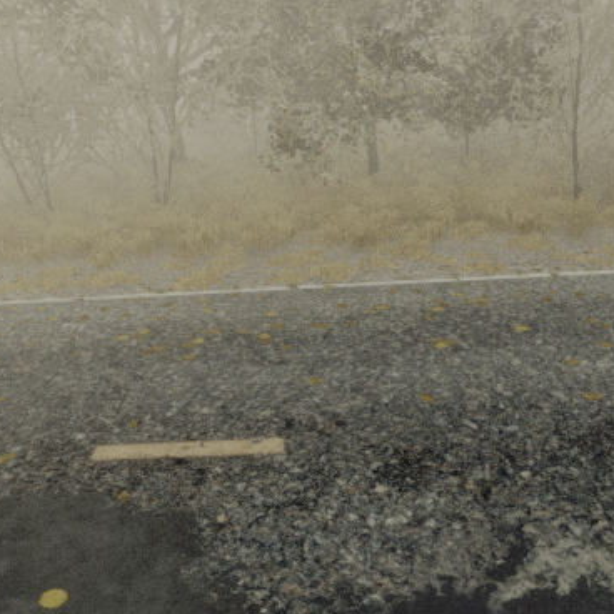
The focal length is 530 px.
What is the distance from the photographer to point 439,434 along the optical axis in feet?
14.2

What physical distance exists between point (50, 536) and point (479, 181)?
12312 mm

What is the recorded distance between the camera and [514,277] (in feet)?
24.9

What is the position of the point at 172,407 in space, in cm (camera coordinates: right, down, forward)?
(-121, 89, 479)

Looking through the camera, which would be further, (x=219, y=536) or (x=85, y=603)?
(x=219, y=536)

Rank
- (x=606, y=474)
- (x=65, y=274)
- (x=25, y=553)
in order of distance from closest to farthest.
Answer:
(x=25, y=553) < (x=606, y=474) < (x=65, y=274)

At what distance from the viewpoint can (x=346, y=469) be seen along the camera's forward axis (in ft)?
13.1

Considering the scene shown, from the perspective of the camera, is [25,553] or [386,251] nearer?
[25,553]

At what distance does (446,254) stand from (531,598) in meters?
6.25

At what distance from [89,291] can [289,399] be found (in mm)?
4882

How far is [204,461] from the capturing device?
413 centimetres

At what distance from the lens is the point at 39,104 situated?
40.0 ft

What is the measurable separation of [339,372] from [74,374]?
2.69 m

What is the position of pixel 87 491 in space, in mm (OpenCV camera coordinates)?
(-1584, 1312, 3879)

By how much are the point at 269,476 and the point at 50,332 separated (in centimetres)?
388

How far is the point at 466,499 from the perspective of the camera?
3.71 meters

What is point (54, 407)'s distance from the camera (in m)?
4.86

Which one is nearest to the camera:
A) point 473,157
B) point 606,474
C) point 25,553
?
point 25,553

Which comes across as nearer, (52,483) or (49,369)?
(52,483)

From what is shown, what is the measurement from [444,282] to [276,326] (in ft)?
8.72

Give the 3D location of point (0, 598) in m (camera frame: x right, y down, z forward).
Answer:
(-1.77, 1.67, 3.14)

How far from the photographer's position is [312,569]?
326cm

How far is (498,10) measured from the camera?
43.1 feet
